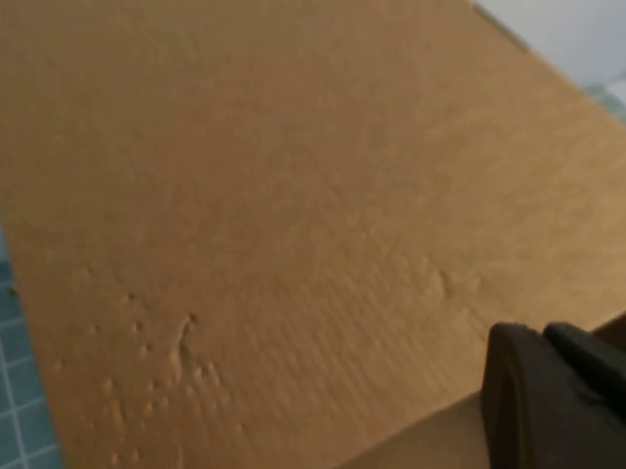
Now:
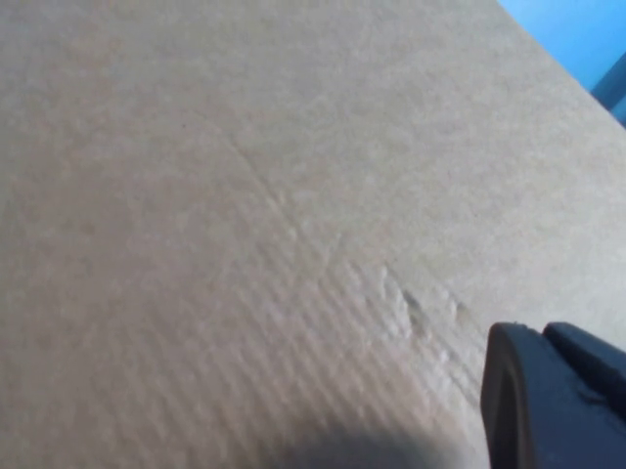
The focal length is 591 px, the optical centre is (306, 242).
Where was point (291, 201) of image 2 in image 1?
[363, 217]
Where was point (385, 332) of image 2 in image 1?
[423, 295]
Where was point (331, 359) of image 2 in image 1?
[384, 309]
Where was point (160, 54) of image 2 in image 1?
[282, 131]
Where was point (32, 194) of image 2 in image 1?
[212, 218]
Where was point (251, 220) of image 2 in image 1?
[336, 229]
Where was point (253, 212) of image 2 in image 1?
[338, 224]
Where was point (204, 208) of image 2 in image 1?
[307, 223]
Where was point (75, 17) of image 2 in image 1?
[231, 114]
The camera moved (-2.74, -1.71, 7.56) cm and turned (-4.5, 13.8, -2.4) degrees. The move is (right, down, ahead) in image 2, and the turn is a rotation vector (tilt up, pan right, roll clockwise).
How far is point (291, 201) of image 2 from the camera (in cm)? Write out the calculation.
In image 1: (363, 217)
Lens distortion: small
Without the rotation = (363, 217) rotated by (4.5, -13.8, 2.4) degrees = (222, 169)
Parallax in x = 222 - 291 = -69 px
Pixels from centre = 222 - 306 = -84 px
Depth = (focal length × move right - pixels from centre × move ahead) / parallax = (591 × (-2.74) - (-84) × 7.56) / (-69) = (-1619.34 - (-635.04)) / (-69) = -984.3 / (-69) = 14.3 cm
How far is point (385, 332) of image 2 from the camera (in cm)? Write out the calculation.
In image 1: (423, 295)
Lens distortion: small
Without the rotation = (423, 295) rotated by (4.5, -13.8, 2.4) degrees = (278, 249)
Parallax in x = 278 - 385 = -107 px
Pixels from centre = 278 - 306 = -28 px
Depth = (focal length × move right - pixels from centre × move ahead) / parallax = (591 × (-2.74) - (-28) × 7.56) / (-107) = (-1619.34 - (-211.68)) / (-107) = -1407.66 / (-107) = 13.2 cm
